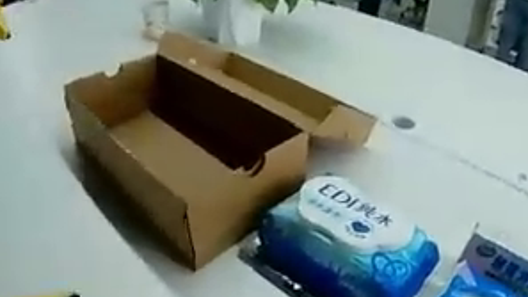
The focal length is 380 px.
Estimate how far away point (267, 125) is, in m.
0.412
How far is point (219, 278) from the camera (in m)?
0.319
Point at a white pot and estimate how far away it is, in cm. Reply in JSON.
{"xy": [232, 16], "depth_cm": 79.0}
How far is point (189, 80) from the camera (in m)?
0.485
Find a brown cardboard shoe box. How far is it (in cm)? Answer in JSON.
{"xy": [200, 130], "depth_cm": 49.5}
